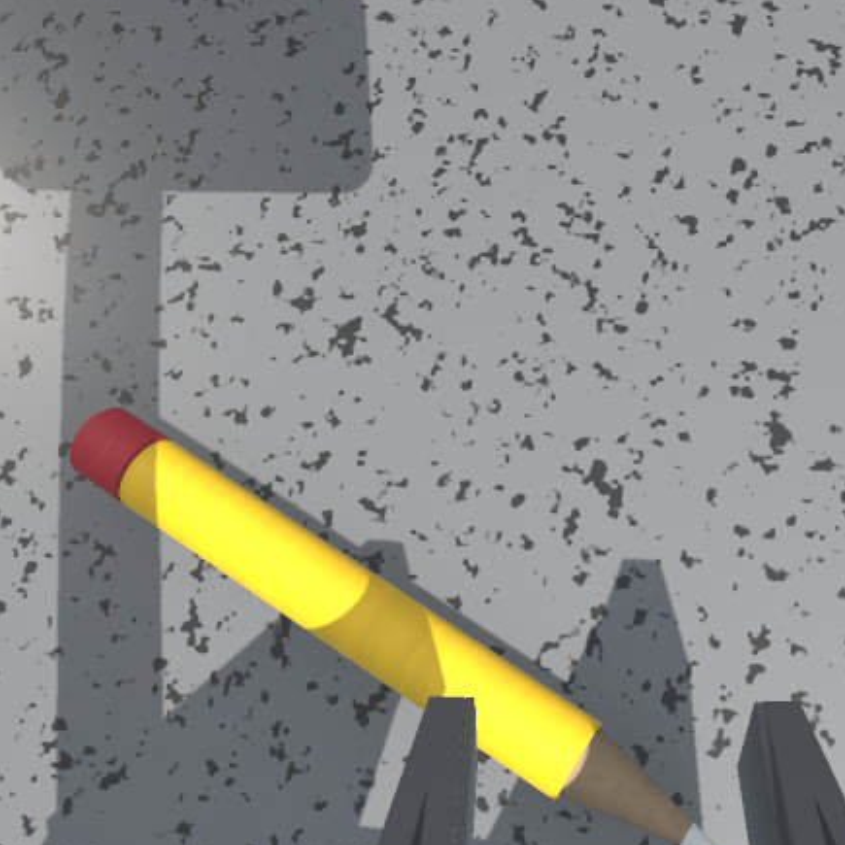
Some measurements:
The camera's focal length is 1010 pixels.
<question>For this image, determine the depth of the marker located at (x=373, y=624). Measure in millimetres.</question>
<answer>150 mm</answer>
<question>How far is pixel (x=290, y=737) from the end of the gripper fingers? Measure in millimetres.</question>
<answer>61 mm</answer>
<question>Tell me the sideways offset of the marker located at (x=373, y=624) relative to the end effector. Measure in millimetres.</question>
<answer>left by 34 mm</answer>
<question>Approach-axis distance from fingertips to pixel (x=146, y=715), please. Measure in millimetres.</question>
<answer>23 mm</answer>
